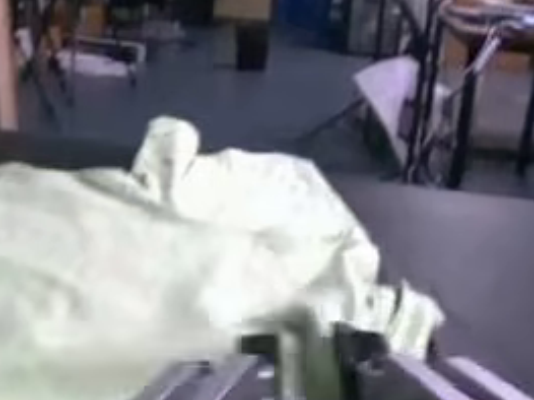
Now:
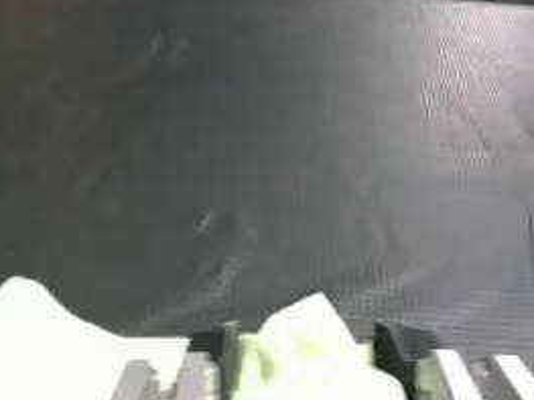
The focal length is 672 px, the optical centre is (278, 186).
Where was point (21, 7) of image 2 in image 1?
out of view
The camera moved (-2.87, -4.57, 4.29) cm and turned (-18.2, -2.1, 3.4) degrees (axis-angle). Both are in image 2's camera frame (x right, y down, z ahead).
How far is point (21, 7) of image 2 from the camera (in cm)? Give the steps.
Same point in image 1: out of view, so can't triangulate
Estimated depth ≈ 44.4 cm
